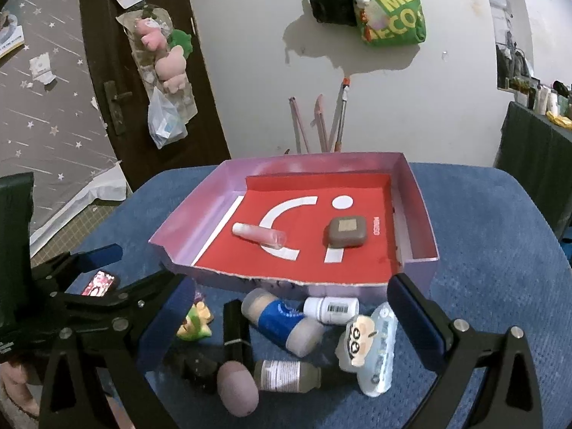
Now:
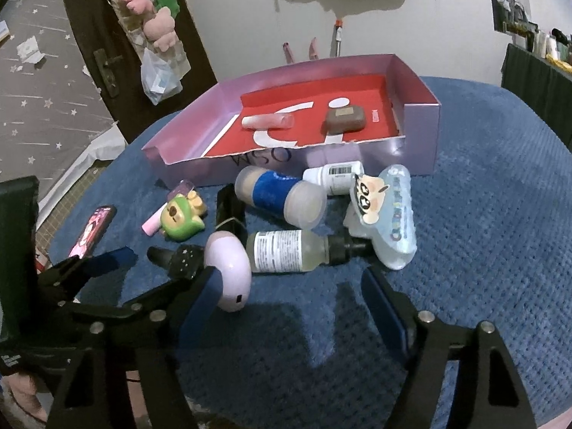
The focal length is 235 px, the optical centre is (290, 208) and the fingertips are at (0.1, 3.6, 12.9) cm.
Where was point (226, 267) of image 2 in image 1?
[239, 395]
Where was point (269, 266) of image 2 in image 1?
[272, 389]
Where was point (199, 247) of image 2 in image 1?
[211, 364]
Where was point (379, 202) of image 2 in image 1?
[367, 347]
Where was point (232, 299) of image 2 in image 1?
[243, 413]
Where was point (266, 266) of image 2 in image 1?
[269, 388]
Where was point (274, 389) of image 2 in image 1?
out of view
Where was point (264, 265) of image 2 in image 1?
[268, 388]
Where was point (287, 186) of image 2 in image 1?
[290, 325]
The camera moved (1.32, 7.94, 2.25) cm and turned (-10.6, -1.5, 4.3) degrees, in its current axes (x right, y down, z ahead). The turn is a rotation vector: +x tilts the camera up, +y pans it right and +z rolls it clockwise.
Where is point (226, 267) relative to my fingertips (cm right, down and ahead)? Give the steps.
In image 1: (239, 395)
Lens distortion: too large to triangulate
Depth by eye ≈ 13.4 cm
Right of the camera ≈ -3.8 cm
Down from the camera ≈ 3.5 cm
Offset = (right, down, depth) − fingertips = (-3.8, 3.5, 13.4) − (0.1, 3.6, 12.9) = (-3.9, -0.1, 0.5) cm
If I closed now, would that point be between the fingertips? maybe
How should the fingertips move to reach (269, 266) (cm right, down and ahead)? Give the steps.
In image 1: (272, 389)
Lens distortion: too large to triangulate
Depth by eye ≈ 15.2 cm
Right of the camera ≈ -1.4 cm
Down from the camera ≈ 3.9 cm
Offset = (right, down, depth) − fingertips = (-1.4, 3.9, 15.2) − (0.1, 3.6, 12.9) = (-1.5, 0.3, 2.3) cm
If I closed now, would that point be between the fingertips? no
